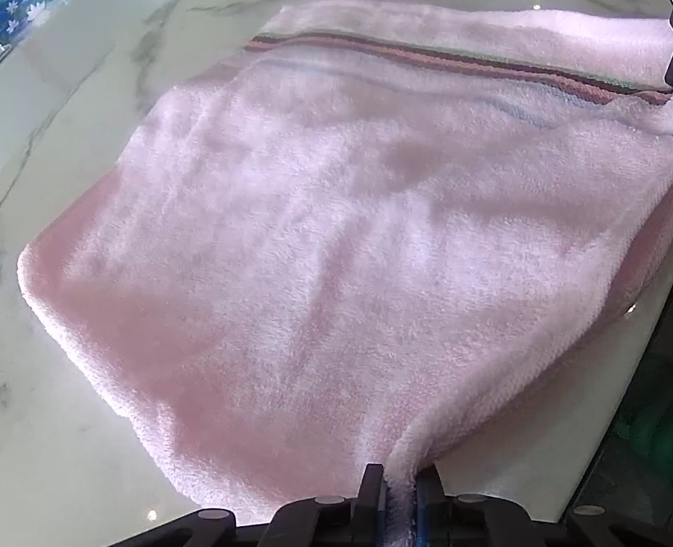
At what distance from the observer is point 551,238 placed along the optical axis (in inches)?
6.90

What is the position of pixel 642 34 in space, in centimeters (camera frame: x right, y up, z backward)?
(14.6, 12.6, -21.9)

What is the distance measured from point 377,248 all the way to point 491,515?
0.417ft

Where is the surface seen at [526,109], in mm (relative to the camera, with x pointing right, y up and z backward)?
(81, 74, -220)

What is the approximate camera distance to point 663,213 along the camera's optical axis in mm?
170

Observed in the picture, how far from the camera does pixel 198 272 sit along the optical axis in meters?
0.244

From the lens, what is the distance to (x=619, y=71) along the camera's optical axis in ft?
0.720

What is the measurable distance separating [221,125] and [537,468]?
0.796 ft

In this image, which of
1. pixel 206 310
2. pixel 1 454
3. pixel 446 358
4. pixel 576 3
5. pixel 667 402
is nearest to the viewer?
pixel 446 358

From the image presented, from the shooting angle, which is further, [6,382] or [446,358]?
[6,382]

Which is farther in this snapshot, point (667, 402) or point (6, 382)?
point (667, 402)

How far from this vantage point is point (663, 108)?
19.1cm

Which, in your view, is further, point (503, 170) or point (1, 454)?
point (1, 454)

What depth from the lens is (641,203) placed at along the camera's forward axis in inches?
6.70

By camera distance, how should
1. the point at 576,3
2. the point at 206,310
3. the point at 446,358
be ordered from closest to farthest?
the point at 446,358
the point at 206,310
the point at 576,3

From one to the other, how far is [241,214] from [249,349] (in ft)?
0.253

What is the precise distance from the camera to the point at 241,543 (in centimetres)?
8.6

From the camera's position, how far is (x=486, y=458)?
17.6 centimetres

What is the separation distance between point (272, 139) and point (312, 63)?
0.214 feet

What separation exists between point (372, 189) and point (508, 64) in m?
0.103

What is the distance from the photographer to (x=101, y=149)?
1.303ft

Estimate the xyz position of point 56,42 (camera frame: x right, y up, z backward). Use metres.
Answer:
(-0.801, 0.671, -1.271)

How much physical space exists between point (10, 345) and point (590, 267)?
0.345 metres
